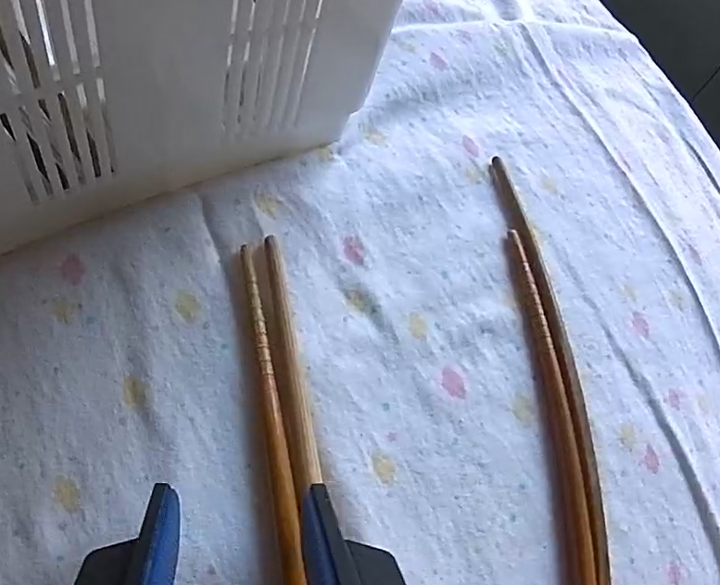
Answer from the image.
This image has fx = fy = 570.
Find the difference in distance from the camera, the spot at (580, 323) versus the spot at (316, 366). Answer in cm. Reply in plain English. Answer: Looks like 3 cm.
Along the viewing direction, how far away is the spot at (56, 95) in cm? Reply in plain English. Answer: 10 cm, roughly.
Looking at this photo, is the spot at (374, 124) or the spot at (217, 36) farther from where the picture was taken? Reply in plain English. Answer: The spot at (374, 124) lies farther out.
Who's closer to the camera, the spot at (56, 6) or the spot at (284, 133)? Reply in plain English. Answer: It looks like the spot at (56, 6) is nearer.
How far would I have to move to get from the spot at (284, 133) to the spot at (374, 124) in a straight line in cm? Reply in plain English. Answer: It's about 4 cm.
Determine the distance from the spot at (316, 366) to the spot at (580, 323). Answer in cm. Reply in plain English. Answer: I'd say 10 cm.
